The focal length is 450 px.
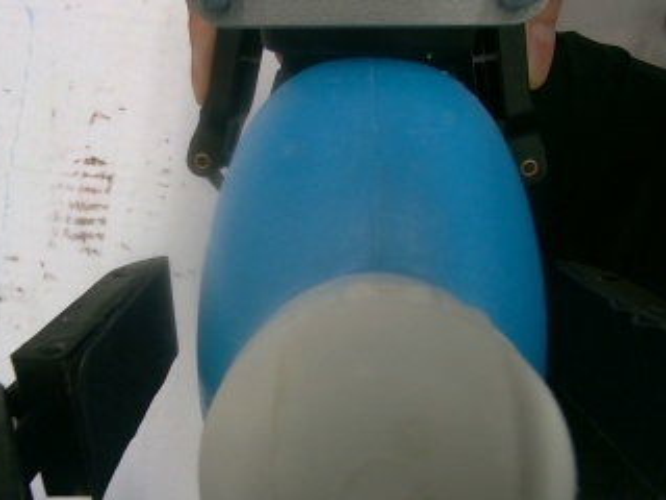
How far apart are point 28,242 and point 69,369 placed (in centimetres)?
32.5

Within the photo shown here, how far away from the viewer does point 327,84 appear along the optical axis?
2.93 inches

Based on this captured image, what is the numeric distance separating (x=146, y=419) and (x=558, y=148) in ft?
1.405

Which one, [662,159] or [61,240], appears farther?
[662,159]

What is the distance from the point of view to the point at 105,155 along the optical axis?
0.326 m

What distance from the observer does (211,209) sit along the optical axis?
330 millimetres

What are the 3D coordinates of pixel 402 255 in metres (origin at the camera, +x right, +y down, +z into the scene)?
(0.009, 0.001, 0.060)

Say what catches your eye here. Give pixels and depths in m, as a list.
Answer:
- white cap (383, 407): 0.055 m
- bottle (379, 188): 0.064 m

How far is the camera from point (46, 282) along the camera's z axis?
12.79 inches

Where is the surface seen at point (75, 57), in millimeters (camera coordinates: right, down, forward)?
(-191, -143, 325)

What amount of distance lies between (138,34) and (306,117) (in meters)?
0.323

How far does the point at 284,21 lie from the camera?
0.288ft

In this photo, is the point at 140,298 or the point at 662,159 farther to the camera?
the point at 662,159

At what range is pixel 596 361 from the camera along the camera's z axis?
8.0cm

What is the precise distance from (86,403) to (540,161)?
0.127 metres

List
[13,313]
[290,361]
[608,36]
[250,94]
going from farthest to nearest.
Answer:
[608,36]
[13,313]
[250,94]
[290,361]

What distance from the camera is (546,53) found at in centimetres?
14.1

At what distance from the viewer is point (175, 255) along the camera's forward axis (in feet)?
1.078
